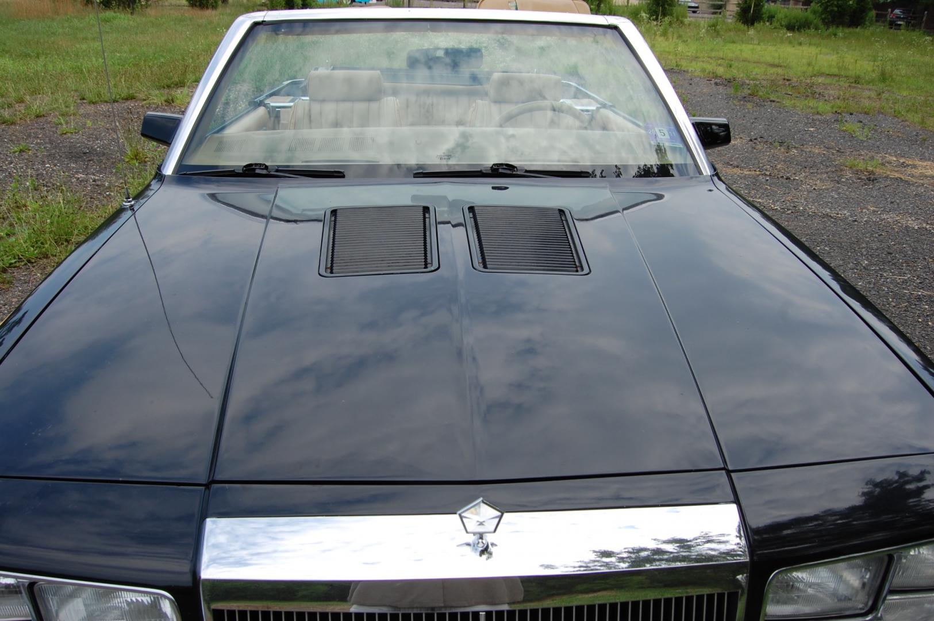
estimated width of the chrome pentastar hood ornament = 0.05 m
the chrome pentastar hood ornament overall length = 0.08 m
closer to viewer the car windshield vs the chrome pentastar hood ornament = the chrome pentastar hood ornament
